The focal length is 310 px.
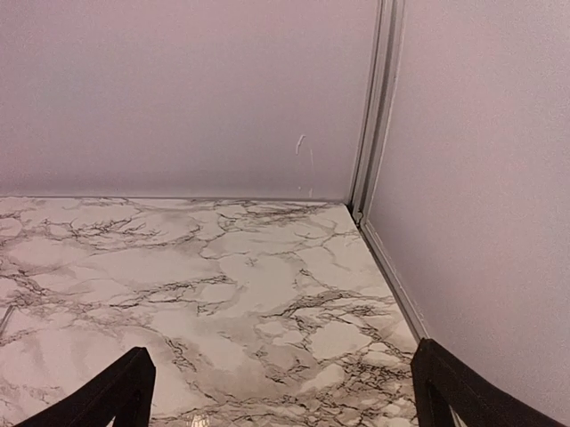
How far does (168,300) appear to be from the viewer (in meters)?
0.278

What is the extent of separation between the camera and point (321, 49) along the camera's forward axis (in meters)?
0.407

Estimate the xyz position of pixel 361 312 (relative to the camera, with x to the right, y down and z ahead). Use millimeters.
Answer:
(82, 100, 284)

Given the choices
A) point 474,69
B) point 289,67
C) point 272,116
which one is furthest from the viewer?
point 272,116

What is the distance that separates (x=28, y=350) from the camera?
0.631 feet

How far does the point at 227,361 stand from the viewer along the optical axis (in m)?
0.226

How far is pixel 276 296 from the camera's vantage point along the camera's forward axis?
0.297 metres

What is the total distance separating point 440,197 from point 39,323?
437 millimetres

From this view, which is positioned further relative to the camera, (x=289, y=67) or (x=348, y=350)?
(x=289, y=67)

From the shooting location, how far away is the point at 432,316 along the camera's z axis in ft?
0.960

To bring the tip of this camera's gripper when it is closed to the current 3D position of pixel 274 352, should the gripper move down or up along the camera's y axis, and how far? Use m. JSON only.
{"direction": "down", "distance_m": 0.067}

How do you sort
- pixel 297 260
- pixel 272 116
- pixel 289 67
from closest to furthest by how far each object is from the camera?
pixel 297 260
pixel 289 67
pixel 272 116

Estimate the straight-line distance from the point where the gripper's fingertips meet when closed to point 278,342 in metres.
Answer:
0.166

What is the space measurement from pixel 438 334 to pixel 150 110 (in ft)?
1.579

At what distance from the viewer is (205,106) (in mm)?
430

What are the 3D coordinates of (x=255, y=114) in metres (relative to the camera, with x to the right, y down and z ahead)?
(-0.034, -0.145, 0.445)

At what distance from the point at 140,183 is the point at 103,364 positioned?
0.332 m

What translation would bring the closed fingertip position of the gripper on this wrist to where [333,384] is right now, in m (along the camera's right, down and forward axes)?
(0.041, 0.085, 0.119)

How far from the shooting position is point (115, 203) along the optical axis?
432 millimetres

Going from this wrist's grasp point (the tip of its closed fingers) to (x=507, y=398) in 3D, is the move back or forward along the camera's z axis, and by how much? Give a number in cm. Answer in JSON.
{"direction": "back", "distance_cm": 4.2}

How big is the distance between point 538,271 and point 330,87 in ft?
1.225

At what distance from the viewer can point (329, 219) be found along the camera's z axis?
0.440m

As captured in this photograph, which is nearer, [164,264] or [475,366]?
[475,366]

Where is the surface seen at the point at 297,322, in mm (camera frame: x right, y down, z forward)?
(18, 102, 269)

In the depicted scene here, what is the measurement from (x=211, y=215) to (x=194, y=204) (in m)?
0.044

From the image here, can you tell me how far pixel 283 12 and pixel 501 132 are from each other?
0.329 metres

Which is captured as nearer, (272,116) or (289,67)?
(289,67)
